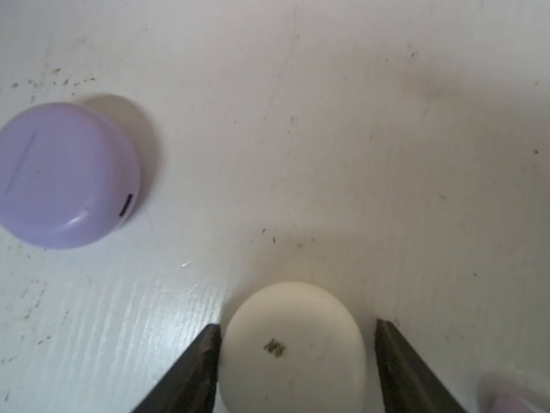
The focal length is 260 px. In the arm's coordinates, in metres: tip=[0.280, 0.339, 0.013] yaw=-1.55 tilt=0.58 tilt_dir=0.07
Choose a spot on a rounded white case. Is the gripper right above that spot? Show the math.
Rounded white case: at (292, 358)
Going straight down, the gripper lands at: (296, 339)
Offset right in the picture ~ -0.001 m
Offset up in the picture ~ 0.001 m
Picture right, in the arm's axes = (cos(yaw), sin(yaw)) = (cos(-1.55), sin(-1.55)) = (0.021, -1.000)
Picture up, in the arm's axes = (-sin(yaw), cos(yaw)) = (1.000, 0.021)
Move = offset right * picture right + offset up * picture up = -0.001 * (0.021, -1.000) + 0.001 * (1.000, 0.021) = (0.001, 0.001) m
New position = tip + move = (0.280, 0.339) + (0.001, 0.001) = (0.281, 0.340) m
Length of the move = sqrt(0.001**2 + 0.001**2) = 0.001 m
Lined up (within 0.02 m)? 0.001 < 0.02, so yes
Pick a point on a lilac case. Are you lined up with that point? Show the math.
Lilac case: at (61, 174)
Going straight down, the gripper lands at: (296, 339)
Offset right in the picture ~ -0.079 m
Offset up in the picture ~ 0.055 m
Picture right, in the arm's axes = (cos(yaw), sin(yaw)) = (cos(-1.55), sin(-1.55)) = (0.021, -1.000)
Picture up, in the arm's axes = (-sin(yaw), cos(yaw)) = (1.000, 0.021)
Move = offset right * picture right + offset up * picture up = -0.079 * (0.021, -1.000) + 0.055 * (1.000, 0.021) = (0.053, 0.080) m
New position = tip + move = (0.280, 0.339) + (0.053, 0.080) = (0.333, 0.419) m
Length of the move = sqrt(0.053**2 + 0.080**2) = 0.096 m
Lined up (within 0.02 m)? 0.096 >= 0.02, so no
